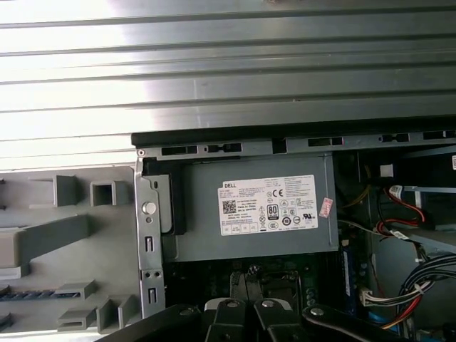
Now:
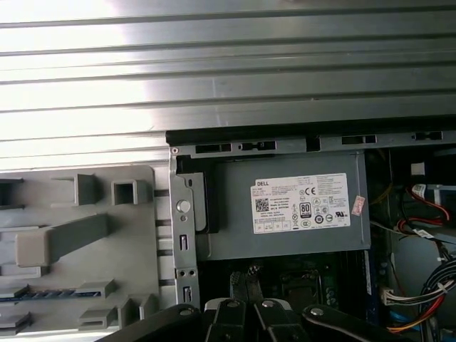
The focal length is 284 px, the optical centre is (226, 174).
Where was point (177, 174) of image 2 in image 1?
[143, 176]
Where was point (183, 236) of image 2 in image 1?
[148, 237]
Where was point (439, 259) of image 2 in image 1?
[417, 260]
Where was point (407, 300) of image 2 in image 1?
[385, 301]
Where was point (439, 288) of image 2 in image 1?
[416, 289]
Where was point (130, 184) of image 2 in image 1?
[109, 185]
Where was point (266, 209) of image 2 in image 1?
[234, 211]
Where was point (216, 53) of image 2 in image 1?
[198, 54]
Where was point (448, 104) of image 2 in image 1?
[429, 105]
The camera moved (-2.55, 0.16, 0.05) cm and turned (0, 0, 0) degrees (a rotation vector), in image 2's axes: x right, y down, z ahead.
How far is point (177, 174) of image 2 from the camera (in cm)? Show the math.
In image 1: (143, 176)
Lens distortion: small
Corrected for the turn = (143, 176) rotated by (0, 0, 0) degrees = (143, 176)
Shift in x = 143 - 177 = -34 px
Pixels from centre = 143 - 226 = -83 px
Depth = (focal length * move right - pixels from centre * move ahead) / shift = (284 * (-2.55) - (-83) * 0.05) / (-34) = (-724.2 - (-4.15)) / (-34) = -720.05 / (-34) = 21.2 cm
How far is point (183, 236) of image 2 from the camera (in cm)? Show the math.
In image 1: (148, 237)
Lens distortion: small
Corrected for the turn = (148, 237) rotated by (0, 0, 0) degrees = (148, 237)
Shift in x = 148 - 183 = -35 px
Pixels from centre = 148 - 226 = -78 px
Depth = (focal length * move right - pixels from centre * move ahead) / shift = (284 * (-2.55) - (-78) * 0.05) / (-35) = (-724.2 - (-3.9)) / (-35) = -720.3 / (-35) = 20.6 cm
